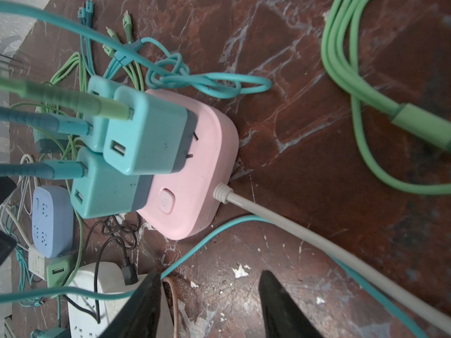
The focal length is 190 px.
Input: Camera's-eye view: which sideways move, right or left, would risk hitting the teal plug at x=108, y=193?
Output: left
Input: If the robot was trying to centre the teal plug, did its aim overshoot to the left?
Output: no
